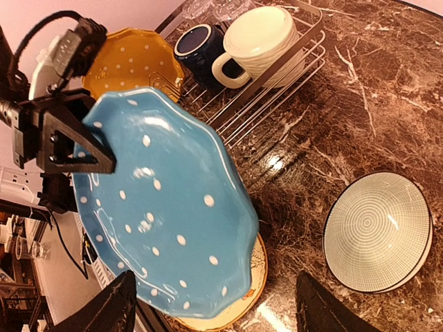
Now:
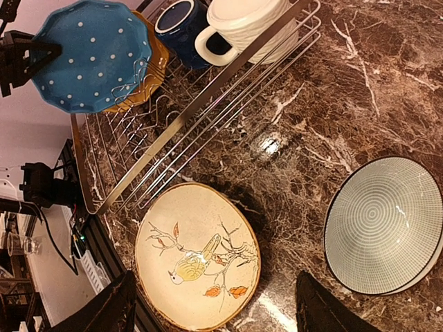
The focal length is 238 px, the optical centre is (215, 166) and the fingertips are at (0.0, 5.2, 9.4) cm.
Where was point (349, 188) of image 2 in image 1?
[345, 199]
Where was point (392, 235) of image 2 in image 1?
[384, 241]
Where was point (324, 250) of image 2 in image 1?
[324, 254]
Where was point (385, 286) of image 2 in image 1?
[378, 285]
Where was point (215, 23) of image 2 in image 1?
[231, 51]
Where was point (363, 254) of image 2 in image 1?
[359, 258]
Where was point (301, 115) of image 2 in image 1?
[306, 135]
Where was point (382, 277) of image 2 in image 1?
[375, 278]
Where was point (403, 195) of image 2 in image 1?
[394, 206]
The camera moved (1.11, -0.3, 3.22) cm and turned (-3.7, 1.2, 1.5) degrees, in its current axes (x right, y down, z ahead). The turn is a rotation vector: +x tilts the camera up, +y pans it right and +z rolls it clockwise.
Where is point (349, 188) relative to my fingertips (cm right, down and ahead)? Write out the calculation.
Same point in image 1: (345, 199)
Lens distortion: too large to triangulate
Depth ≈ 15.1 cm
Right of the camera ≈ 9.6 cm
Down from the camera ≈ 1.6 cm
Offset = (right, down, depth) − fingertips = (9.6, 1.6, 15.1) − (0.0, 5.2, 9.4) = (9.6, -3.6, 5.7) cm
Between the fingers? no
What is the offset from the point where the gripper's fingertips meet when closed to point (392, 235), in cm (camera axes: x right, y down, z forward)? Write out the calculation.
Same point in image 1: (384, 241)
Lens distortion: too large to triangulate
Depth ≈ 16.9 cm
Right of the camera ≈ 16.2 cm
Down from the camera ≈ 6.3 cm
Offset = (right, down, depth) − fingertips = (16.2, 6.3, 16.9) − (0.0, 5.2, 9.4) = (16.2, 1.1, 7.5) cm
Between the fingers? no
